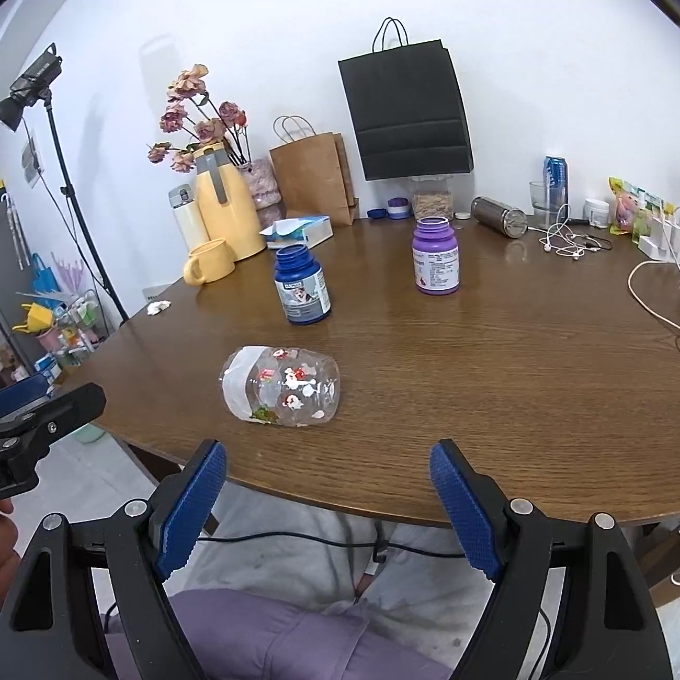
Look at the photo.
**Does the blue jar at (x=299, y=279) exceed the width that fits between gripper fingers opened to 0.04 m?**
Yes.

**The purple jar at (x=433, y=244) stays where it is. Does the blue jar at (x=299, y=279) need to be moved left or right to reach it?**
Right.

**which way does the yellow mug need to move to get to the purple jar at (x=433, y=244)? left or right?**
Right.

